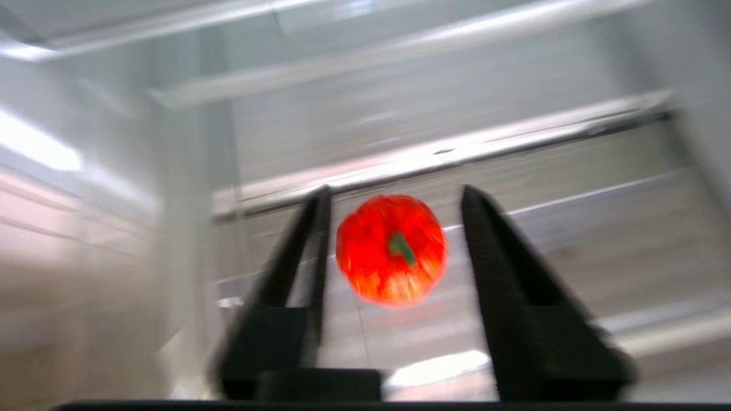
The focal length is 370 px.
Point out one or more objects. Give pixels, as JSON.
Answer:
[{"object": "orange-red fruit", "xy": [392, 265]}]

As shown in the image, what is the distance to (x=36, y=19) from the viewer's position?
0.679ft
